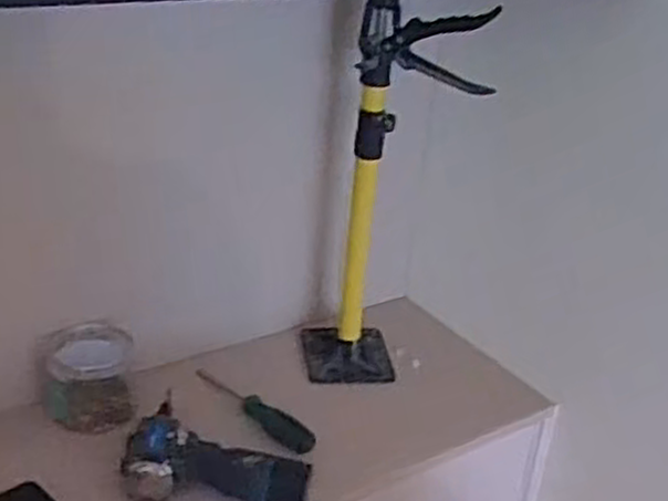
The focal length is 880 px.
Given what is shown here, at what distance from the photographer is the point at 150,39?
1.146 metres

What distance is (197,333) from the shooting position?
1.260 metres

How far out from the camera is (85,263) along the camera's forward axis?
3.820 feet

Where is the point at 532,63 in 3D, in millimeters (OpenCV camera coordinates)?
(268, -252, 1180)

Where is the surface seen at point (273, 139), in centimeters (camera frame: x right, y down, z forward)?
(-8.7, -15.9, 126.4)

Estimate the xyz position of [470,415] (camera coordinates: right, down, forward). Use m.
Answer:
(0.191, 0.231, 1.226)

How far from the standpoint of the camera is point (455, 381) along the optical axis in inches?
49.32

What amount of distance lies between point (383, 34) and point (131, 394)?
1.821 ft

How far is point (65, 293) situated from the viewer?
1148 mm

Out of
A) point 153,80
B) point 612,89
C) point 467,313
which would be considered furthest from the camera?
point 467,313

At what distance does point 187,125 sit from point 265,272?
245 mm

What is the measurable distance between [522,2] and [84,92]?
1.973ft

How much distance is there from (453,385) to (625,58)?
505 millimetres

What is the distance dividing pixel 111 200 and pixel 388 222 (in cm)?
47.2

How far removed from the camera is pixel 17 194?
42.79 inches

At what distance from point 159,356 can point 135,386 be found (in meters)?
0.083

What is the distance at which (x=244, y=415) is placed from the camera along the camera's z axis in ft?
3.569

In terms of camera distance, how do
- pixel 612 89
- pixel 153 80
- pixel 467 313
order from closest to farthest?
1. pixel 612 89
2. pixel 153 80
3. pixel 467 313

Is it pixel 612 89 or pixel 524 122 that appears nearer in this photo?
pixel 612 89

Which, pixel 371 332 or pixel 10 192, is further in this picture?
pixel 371 332

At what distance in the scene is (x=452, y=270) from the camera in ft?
4.404

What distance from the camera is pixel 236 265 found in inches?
50.43

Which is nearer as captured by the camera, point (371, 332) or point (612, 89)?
point (612, 89)
